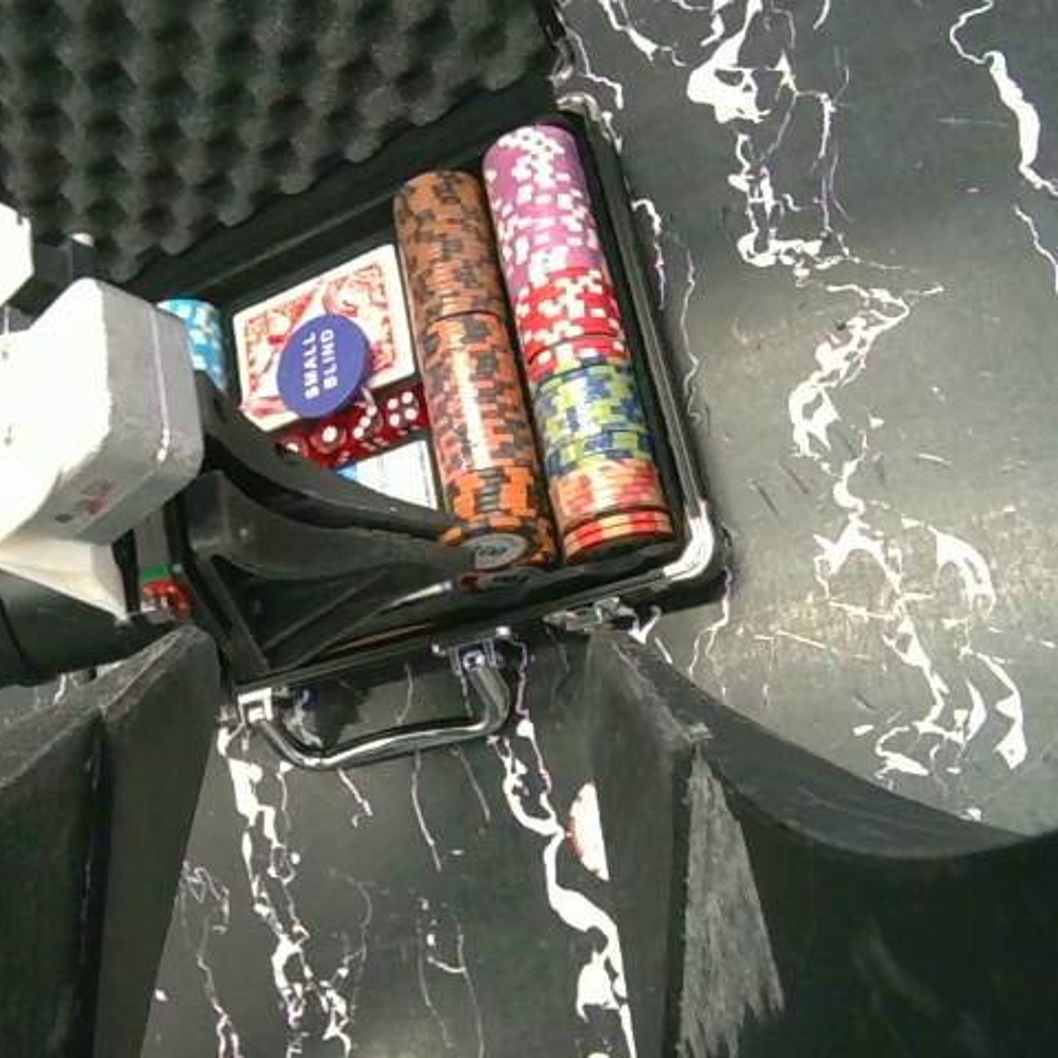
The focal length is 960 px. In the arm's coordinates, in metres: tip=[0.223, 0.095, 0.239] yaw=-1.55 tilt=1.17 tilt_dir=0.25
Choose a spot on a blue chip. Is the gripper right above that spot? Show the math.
Blue chip: pixel (329, 351)
Where the gripper would land: (721, 713)
Error right in the image ≈ -0.148 m
Error up in the image ≈ 0.158 m
Image right, in the arm's axes = (cos(yaw), sin(yaw)) = (cos(-1.55), sin(-1.55)) = (0.021, -1.000)
Image up, in the arm's axes = (-sin(yaw), cos(yaw)) = (1.000, 0.021)
Move = error right · image right + error up · image up = -0.148 · (0.021, -1.000) + 0.158 · (1.000, 0.021) = (0.155, 0.151) m
New position = tip + move = (0.223, 0.095) + (0.155, 0.151) = (0.378, 0.246) m
Distance to move = √(0.155² + 0.151²) = 0.216 m
Lined up (within 0.02 m)? 0.216 ≥ 0.02, so no
